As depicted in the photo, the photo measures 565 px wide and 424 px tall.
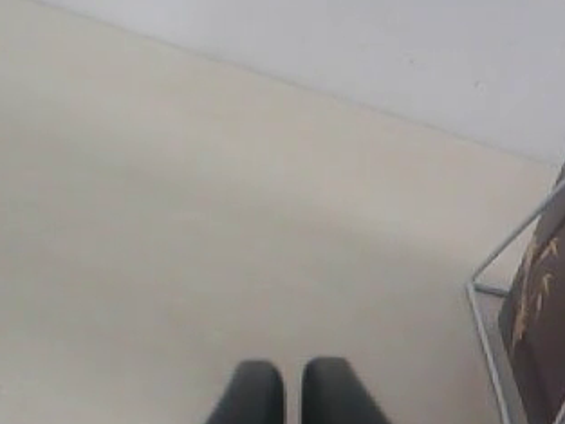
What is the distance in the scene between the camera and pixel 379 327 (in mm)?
460

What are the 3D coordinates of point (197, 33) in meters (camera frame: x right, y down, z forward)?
(-0.065, -0.137, 0.685)

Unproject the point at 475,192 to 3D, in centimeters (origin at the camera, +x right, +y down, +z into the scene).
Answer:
(13.8, -1.4, 63.1)

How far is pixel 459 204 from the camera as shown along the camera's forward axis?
60.5cm

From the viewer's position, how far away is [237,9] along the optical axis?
0.67 meters

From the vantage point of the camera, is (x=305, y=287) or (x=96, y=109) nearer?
(x=305, y=287)

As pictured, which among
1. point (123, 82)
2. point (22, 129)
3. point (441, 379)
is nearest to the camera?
point (441, 379)

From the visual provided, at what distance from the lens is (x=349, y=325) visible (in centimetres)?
45.4

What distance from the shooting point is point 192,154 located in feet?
1.83

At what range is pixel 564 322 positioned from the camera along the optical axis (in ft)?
1.37

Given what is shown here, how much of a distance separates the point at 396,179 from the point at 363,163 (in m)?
0.03

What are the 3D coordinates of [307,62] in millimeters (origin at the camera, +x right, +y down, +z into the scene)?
(20, -115, 686)

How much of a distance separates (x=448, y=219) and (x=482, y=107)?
5.66 inches

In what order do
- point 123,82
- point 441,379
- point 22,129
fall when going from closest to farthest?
point 441,379 → point 22,129 → point 123,82

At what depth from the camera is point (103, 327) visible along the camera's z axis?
405mm

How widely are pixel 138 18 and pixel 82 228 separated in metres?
0.27

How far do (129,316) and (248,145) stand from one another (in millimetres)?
205

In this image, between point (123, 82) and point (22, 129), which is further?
point (123, 82)

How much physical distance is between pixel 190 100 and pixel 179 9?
93 millimetres

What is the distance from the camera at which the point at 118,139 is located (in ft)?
1.79

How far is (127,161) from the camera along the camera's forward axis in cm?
53.0

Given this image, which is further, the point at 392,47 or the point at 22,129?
the point at 392,47

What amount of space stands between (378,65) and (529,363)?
1.001 feet
